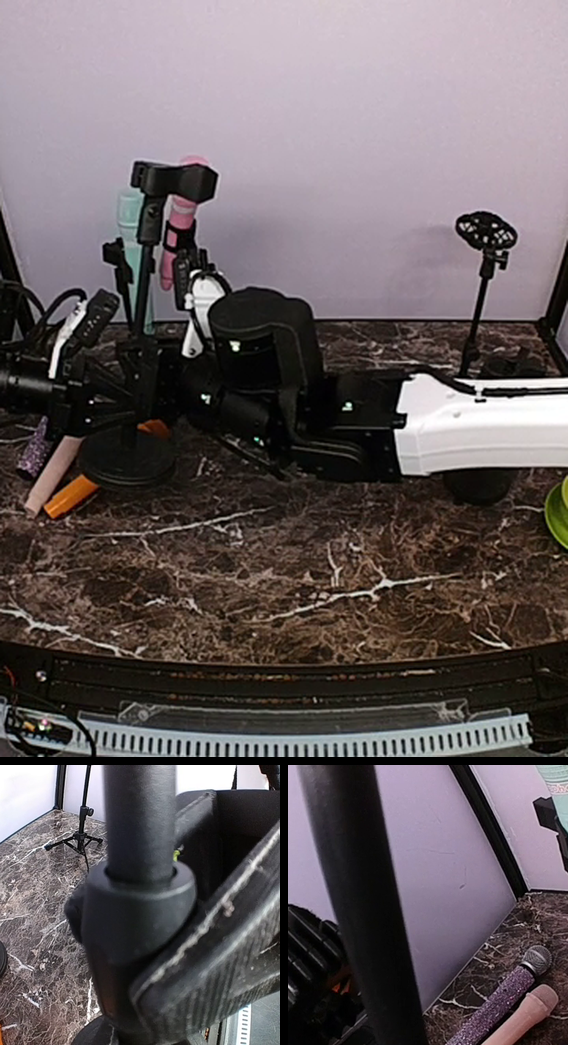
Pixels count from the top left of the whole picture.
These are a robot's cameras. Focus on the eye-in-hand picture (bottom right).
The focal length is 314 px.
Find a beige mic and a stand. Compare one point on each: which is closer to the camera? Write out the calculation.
Beige mic: pixel (506, 1038), depth: about 43.1 cm
Stand: pixel (350, 872), depth: about 4.5 cm
Comparison: 4.5 < 43.1
Closer: stand
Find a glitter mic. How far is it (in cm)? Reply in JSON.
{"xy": [501, 1000], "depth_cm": 48.3}
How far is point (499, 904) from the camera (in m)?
0.782
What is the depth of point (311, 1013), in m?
0.084
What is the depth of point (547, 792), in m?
0.552
